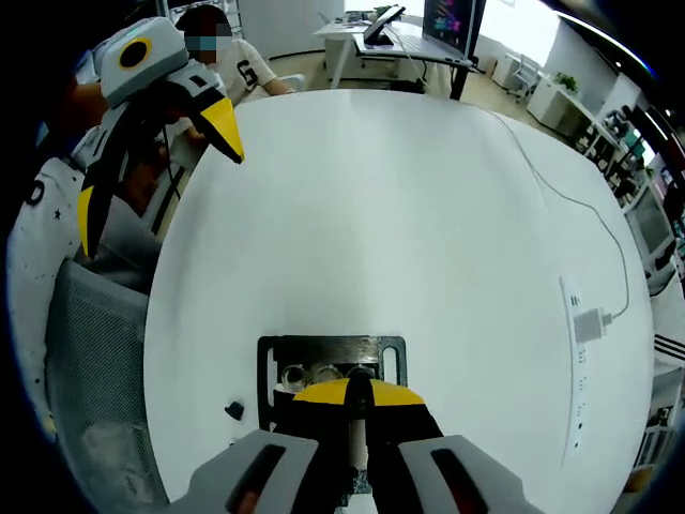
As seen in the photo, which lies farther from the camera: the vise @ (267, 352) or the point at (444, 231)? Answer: point at (444, 231)
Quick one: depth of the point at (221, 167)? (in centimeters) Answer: 29.2
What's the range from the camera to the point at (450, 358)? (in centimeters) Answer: 19.7
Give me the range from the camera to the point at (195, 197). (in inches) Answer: 10.6
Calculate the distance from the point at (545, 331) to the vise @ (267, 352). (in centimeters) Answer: 32.3
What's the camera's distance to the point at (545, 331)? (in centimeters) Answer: 20.3
